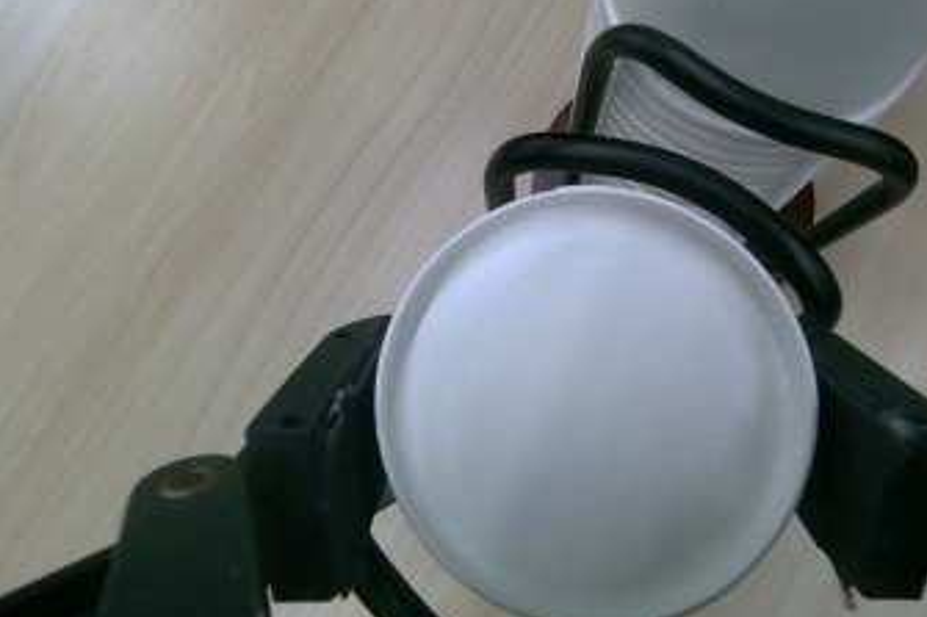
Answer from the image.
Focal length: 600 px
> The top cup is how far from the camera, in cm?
7.5 cm.
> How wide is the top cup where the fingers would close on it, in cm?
It measures about 5.4 cm.
